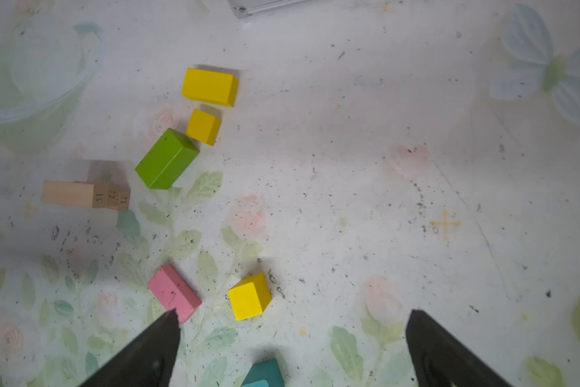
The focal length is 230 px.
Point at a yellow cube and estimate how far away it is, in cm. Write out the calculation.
Pixel: (203, 127)
Endpoints: (189, 122), (218, 132)
Size in the image = √((218 - 189)² + (132 - 122)²) = 31 px
True size ≈ 3.4 cm
Depth = focal length × true size / size in the image = 230 × 3.4 / 31 = 25.2 cm
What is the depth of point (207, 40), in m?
0.283
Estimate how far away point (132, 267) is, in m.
0.293
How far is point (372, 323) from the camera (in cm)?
23.1
